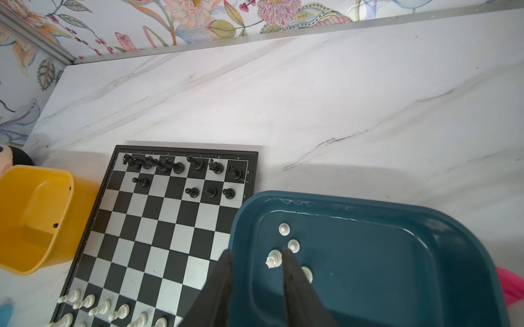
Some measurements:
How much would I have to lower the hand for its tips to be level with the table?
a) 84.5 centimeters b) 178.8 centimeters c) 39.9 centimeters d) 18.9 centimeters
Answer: d
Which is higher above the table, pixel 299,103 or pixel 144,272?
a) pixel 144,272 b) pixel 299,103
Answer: a
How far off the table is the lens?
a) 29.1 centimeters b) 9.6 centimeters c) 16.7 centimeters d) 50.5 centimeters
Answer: a
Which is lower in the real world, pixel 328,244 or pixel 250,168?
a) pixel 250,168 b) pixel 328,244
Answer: b
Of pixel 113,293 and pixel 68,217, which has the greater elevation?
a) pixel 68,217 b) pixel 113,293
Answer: a
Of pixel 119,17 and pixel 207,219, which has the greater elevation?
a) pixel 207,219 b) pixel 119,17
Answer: b
